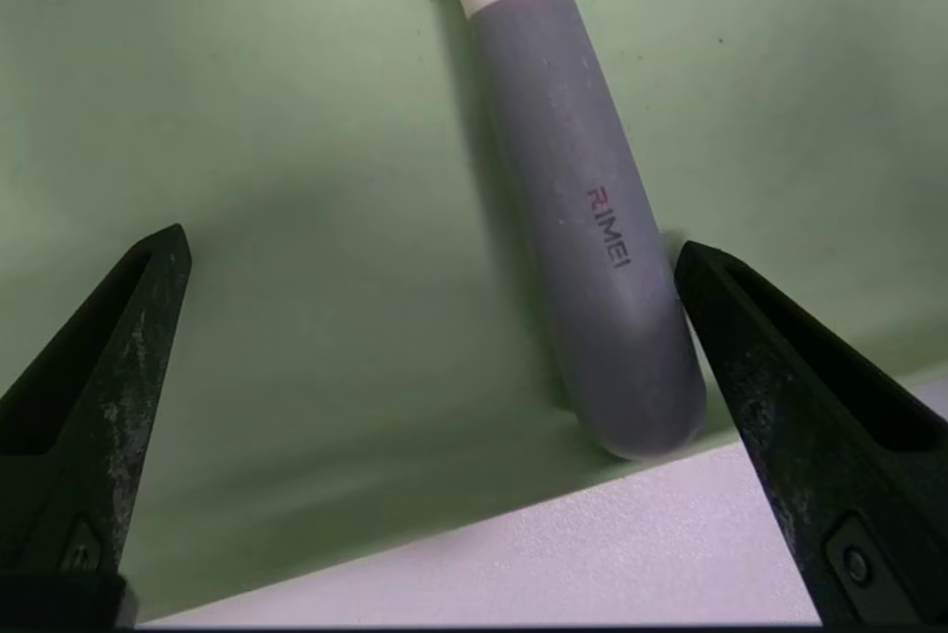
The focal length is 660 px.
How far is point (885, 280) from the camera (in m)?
0.127
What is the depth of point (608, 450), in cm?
11.9
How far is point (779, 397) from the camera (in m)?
0.089
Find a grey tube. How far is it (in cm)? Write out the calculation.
Position in the image: (622, 341)
Edge pixels: (532, 239), (650, 205)
Apparent span = √((650 - 532)² + (239 - 205)²) = 123 px
Actual span ≈ 1.9 cm
Distance from the camera = focal length · actual span / apparent span = 660 · 1.9 / 123 = 10.2 cm
